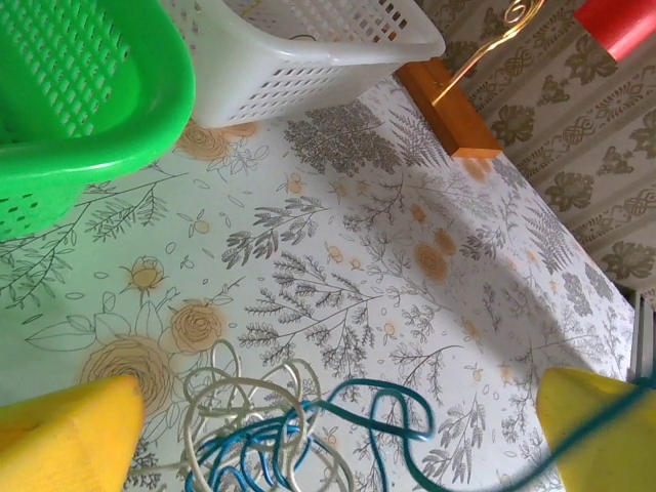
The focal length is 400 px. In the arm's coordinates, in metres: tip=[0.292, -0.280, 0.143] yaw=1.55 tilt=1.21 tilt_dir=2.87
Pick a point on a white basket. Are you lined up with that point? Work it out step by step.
White basket: pixel (262, 67)
Going straight down, the gripper lands at: (189, 475)
Gap right in the picture ~ -0.026 m (measured in the arm's xy plane; from this camera angle, the point appears right of the landing spot)
Gap up in the picture ~ 0.186 m
Picture right, in the arm's axes = (cos(yaw), sin(yaw)) = (cos(1.55), sin(1.55)) = (0.021, 1.000)
Picture up, in the arm's axes = (-sin(yaw), cos(yaw)) = (-1.000, 0.021)
Move = gap right * picture right + gap up * picture up = -0.026 * (0.021, 1.000) + 0.186 * (-1.000, 0.021) = (-0.187, -0.022) m
Target = tip + move = (0.292, -0.280) + (-0.187, -0.022) = (0.105, -0.302) m
Length of the move = sqrt((-0.187)**2 + (-0.022)**2) = 0.188 m
Lined up (within 0.02 m)? 0.188 >= 0.02, so no
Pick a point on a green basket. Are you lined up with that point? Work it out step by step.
Green basket: pixel (96, 72)
Going straight down, the gripper lands at: (189, 475)
Gap right in the picture ~ -0.096 m
Gap up in the picture ~ 0.150 m
Picture right, in the arm's axes = (cos(yaw), sin(yaw)) = (cos(1.55), sin(1.55)) = (0.021, 1.000)
Picture up, in the arm's axes = (-sin(yaw), cos(yaw)) = (-1.000, 0.021)
Move = gap right * picture right + gap up * picture up = -0.096 * (0.021, 1.000) + 0.150 * (-1.000, 0.021) = (-0.152, -0.093) m
Target = tip + move = (0.292, -0.280) + (-0.152, -0.093) = (0.140, -0.373) m
Length of the move = sqrt((-0.152)**2 + (-0.093)**2) = 0.178 m
Lined up (within 0.02 m)? 0.178 >= 0.02, so no
